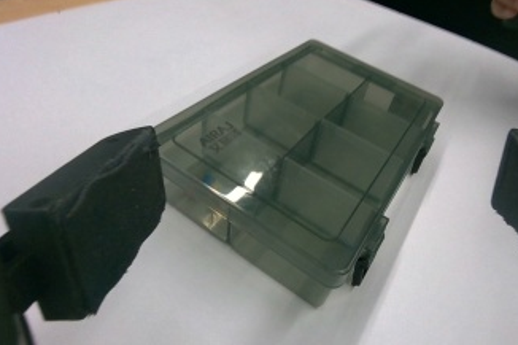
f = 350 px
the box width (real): 14 centimetres.
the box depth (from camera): 22 centimetres.
